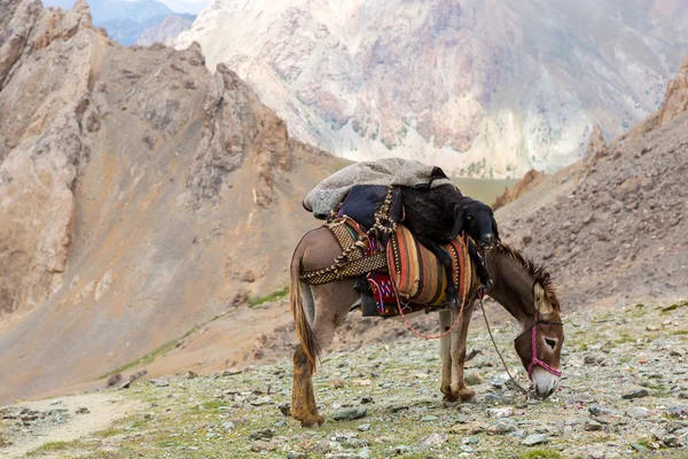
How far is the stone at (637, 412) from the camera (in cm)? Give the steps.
Endpoints: (626, 412), (648, 412)
Actual size ~ 20.9 cm
Size in pixels = 648 - 626 = 22 px
Focal length ~ 690 px
Depth = focal length * actual size / size in pixels = 690 * 20.9 / 22 = 655.5 cm
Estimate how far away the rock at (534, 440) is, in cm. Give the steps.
Endpoints: (521, 442), (548, 436)
Actual size ~ 23.7 cm
Size in pixels = sqrt((548 - 521)**2 + (442 - 436)**2) = 28 px
Depth = focal length * actual size / size in pixels = 690 * 23.7 / 28 = 584.0 cm
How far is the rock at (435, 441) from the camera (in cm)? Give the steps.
Endpoints: (420, 442), (448, 437)
Actual size ~ 24.8 cm
Size in pixels = sqrt((448 - 420)**2 + (442 - 437)**2) = 28 px
Depth = focal length * actual size / size in pixels = 690 * 24.8 / 28 = 611.1 cm
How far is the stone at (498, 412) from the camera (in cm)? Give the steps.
Endpoints: (487, 412), (514, 411)
Actual size ~ 27.7 cm
Size in pixels = sqrt((514 - 487)**2 + (412 - 411)**2) = 27 px
Depth = focal length * actual size / size in pixels = 690 * 27.7 / 27 = 707.9 cm
